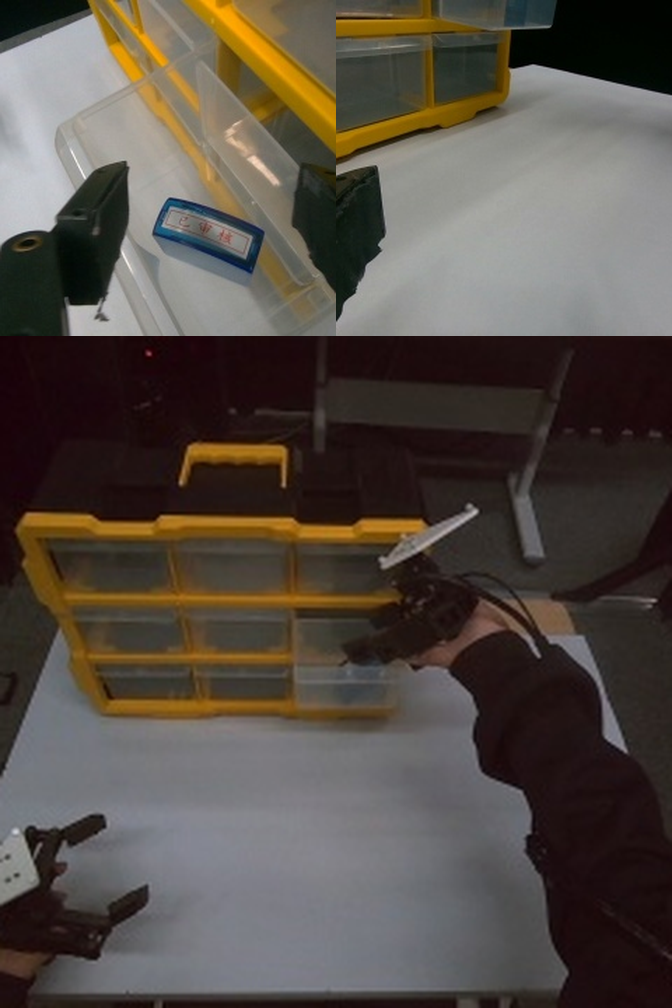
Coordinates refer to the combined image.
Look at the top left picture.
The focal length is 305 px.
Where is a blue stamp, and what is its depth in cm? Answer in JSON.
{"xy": [206, 237], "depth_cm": 12.7}
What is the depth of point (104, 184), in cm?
8.4
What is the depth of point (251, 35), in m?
0.13
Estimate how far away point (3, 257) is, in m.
0.06
